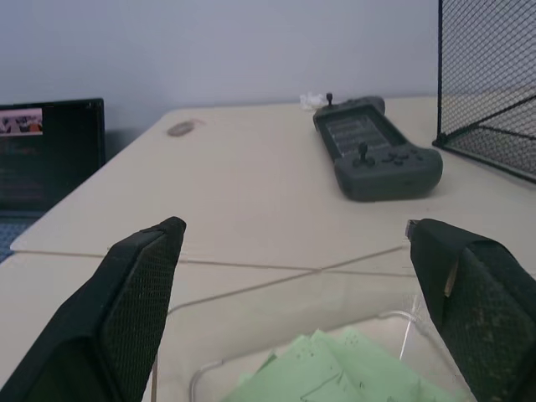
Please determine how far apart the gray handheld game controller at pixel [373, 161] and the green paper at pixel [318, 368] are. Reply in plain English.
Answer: Straight-line distance, the gray handheld game controller at pixel [373, 161] to the green paper at pixel [318, 368]: 0.191 metres.
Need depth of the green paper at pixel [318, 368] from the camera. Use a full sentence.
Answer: The scene depth at the green paper at pixel [318, 368] is 0.175 metres.
